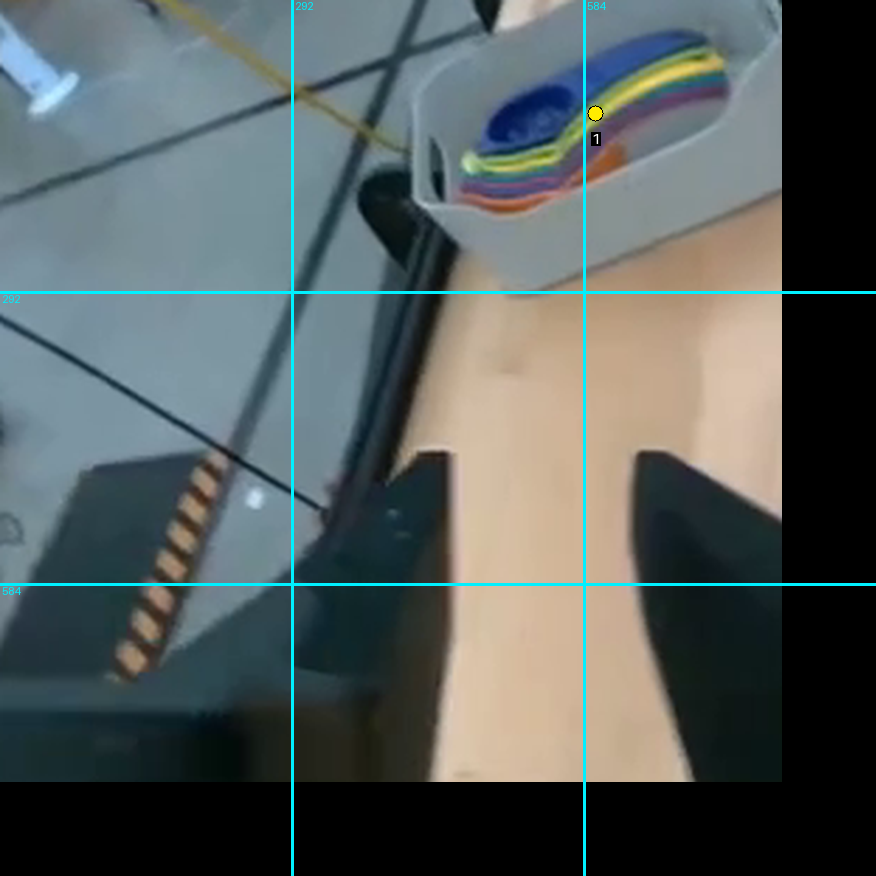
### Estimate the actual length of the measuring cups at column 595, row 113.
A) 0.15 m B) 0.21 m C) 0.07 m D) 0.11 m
A

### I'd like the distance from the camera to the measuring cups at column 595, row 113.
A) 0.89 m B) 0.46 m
B

